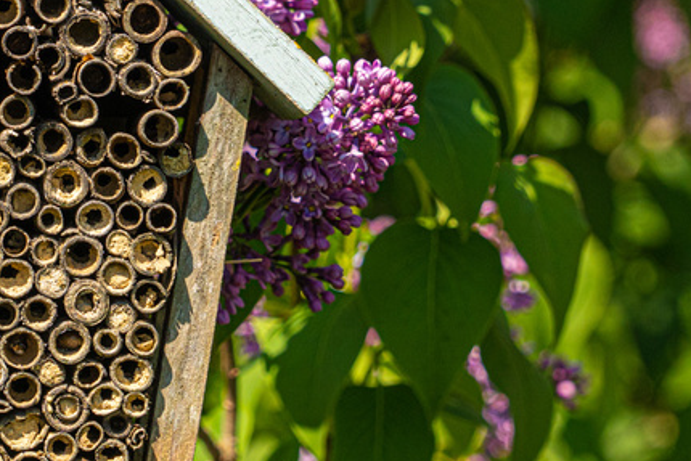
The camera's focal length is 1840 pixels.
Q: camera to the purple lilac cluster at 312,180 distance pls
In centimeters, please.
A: 53.3 centimetres
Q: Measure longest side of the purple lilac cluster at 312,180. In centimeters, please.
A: 8.7 centimetres
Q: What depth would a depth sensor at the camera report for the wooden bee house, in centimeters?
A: 50.8 centimetres
